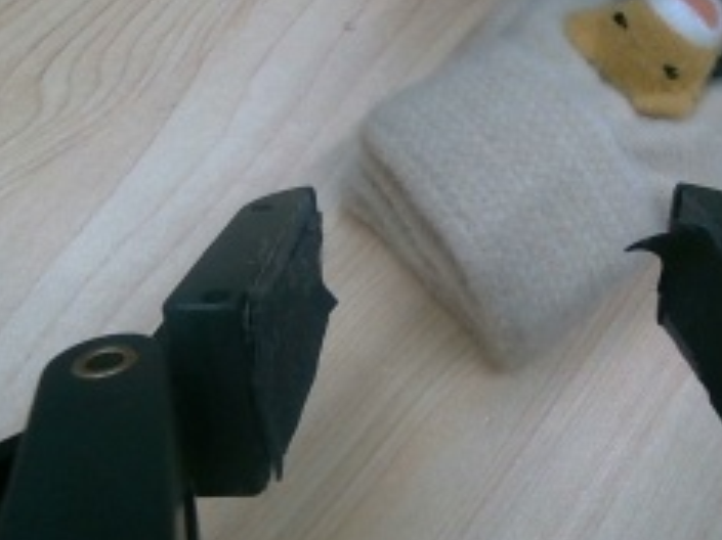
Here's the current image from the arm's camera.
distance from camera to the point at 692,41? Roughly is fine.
It's about 6 inches away.
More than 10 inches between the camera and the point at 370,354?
no
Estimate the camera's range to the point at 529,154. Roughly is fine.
6 inches, roughly.
